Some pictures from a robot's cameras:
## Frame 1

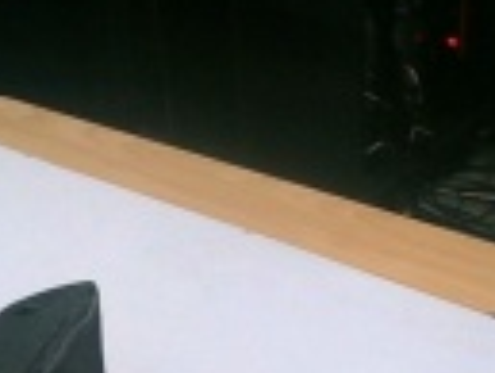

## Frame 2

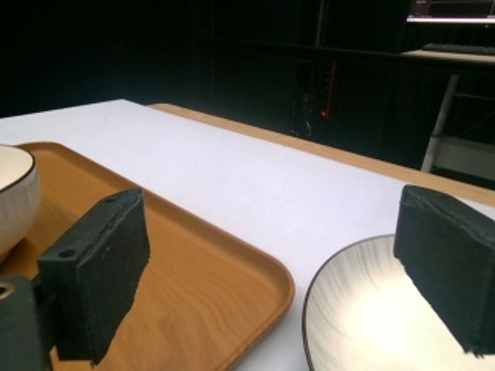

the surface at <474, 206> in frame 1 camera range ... 1.96 m.
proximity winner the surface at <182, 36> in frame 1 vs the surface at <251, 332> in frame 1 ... The surface at <251, 332> in frame 1.
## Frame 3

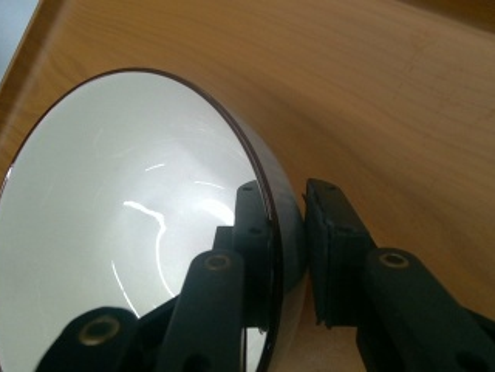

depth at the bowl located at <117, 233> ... 0.17 m.
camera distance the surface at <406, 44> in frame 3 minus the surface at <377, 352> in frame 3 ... 0.07 m.
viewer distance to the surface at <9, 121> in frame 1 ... 0.72 m.
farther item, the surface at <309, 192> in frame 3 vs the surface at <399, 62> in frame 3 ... The surface at <399, 62> in frame 3.
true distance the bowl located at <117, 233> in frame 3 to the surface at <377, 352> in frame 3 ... 0.14 m.
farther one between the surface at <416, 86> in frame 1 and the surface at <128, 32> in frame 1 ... The surface at <416, 86> in frame 1.
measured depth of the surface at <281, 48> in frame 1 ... 1.75 m.
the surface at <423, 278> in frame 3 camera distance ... 0.06 m.
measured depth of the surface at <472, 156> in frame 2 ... 1.49 m.
